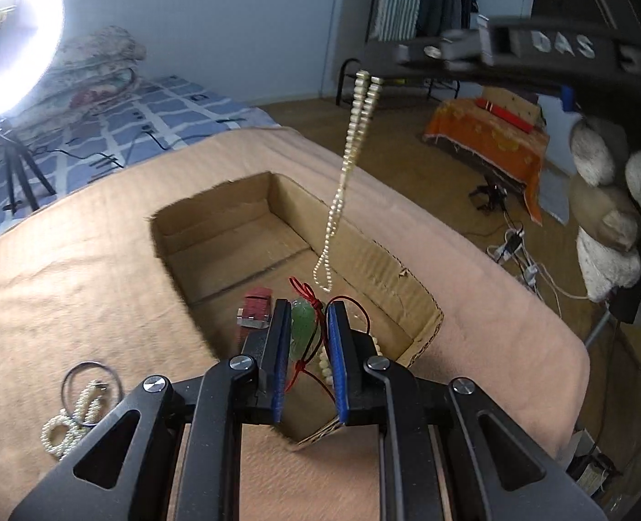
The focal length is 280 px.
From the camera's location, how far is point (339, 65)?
72.02 inches

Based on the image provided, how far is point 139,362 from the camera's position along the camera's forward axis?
211 millimetres

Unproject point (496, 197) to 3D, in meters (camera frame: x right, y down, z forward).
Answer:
(0.789, -0.263, 1.057)

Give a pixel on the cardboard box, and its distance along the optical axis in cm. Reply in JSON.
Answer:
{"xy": [224, 241], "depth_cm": 32.0}

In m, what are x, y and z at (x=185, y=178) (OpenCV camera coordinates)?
(-0.219, -0.131, 0.408)

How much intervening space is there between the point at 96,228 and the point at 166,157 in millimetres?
206

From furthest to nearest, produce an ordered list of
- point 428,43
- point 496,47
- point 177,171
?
point 177,171
point 428,43
point 496,47

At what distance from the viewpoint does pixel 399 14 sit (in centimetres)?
132.4

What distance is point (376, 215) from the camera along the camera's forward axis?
0.407 meters

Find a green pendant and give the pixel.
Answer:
[302, 331]

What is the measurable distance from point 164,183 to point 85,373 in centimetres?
31.7

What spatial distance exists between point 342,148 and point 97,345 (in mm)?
1333

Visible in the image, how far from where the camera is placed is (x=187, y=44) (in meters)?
1.051

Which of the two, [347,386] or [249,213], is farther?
[249,213]

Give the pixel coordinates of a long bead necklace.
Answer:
[342,186]

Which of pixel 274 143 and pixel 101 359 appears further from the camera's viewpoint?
pixel 274 143

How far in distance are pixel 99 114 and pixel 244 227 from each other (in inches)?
34.13

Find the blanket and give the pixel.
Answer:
(55,277)

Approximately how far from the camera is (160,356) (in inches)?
8.67

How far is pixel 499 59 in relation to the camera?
0.199 ft

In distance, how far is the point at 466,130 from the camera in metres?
1.313
